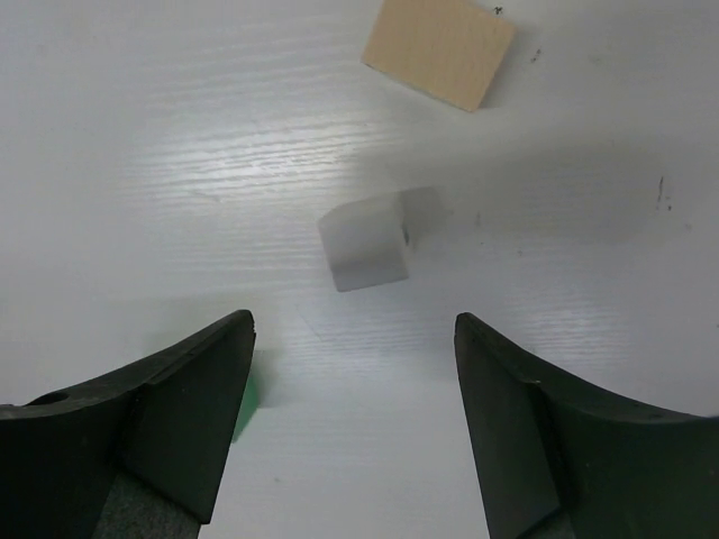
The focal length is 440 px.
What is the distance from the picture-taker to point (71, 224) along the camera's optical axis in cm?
21.2

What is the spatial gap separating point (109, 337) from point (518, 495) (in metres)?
0.219

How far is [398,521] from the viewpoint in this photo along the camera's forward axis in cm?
23.9

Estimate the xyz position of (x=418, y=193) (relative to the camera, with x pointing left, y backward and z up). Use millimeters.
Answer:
(-20, -184, 30)

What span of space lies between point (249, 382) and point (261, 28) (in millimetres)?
161

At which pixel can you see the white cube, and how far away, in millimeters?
[365, 253], 195 millimeters

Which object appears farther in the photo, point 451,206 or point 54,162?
point 54,162

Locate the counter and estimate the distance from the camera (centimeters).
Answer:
[135,146], 19.6 centimeters

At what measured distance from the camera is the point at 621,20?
0.508ft

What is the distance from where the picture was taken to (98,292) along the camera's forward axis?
8.74 inches

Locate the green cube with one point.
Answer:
[249,404]

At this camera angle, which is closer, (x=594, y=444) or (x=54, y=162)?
(x=594, y=444)

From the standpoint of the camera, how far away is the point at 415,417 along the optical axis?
0.713 ft

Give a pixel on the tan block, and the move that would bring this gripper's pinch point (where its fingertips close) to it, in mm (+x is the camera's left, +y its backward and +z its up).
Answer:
(440, 47), offset (-30, 2, 93)

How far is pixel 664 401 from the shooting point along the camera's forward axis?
0.196m

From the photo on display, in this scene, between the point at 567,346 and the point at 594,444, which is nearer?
the point at 594,444

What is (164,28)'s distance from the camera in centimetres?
17.8

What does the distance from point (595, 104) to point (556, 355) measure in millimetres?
106

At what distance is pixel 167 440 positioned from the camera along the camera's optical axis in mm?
89

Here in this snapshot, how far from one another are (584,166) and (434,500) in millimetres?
180

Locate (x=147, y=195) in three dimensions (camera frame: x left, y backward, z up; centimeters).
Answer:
(10.2, -20.2, 3.2)
